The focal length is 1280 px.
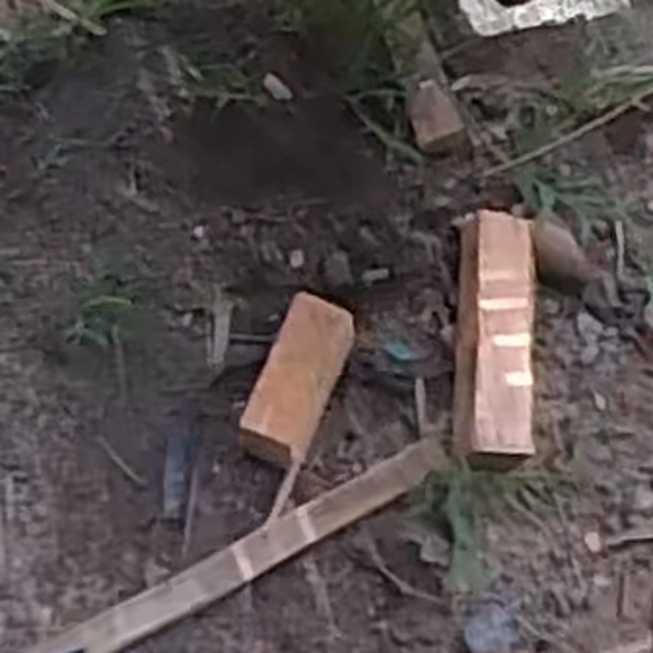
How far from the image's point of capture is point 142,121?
1029 mm

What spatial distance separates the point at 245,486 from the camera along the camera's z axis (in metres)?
0.882

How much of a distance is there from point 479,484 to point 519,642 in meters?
0.105

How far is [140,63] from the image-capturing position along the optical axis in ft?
3.451

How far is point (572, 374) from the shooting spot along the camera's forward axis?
0.936 m

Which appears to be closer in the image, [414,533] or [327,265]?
[414,533]

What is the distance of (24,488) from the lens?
0.874 m

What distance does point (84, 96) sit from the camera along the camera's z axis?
1.037 meters

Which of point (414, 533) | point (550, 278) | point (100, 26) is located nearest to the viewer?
point (414, 533)

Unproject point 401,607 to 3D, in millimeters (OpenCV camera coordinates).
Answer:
(49, 183, 851)

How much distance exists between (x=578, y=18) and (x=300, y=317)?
15.40 inches

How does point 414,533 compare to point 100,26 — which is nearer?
point 414,533

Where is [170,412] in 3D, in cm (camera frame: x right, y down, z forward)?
(-11.1, 6.1, 90.7)

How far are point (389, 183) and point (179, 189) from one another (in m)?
0.164

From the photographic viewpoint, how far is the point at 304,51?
1.054 metres

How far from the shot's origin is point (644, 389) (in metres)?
0.929

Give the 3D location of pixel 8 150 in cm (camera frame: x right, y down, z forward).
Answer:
(-25.2, -14.0, 100.5)

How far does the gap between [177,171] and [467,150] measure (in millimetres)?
227

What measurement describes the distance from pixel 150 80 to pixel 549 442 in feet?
1.430

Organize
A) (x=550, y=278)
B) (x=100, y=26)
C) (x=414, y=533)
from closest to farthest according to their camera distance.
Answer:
(x=414, y=533)
(x=550, y=278)
(x=100, y=26)

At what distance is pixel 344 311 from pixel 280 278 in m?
0.089

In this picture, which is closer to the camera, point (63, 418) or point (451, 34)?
point (63, 418)

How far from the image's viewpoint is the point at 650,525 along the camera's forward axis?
884mm
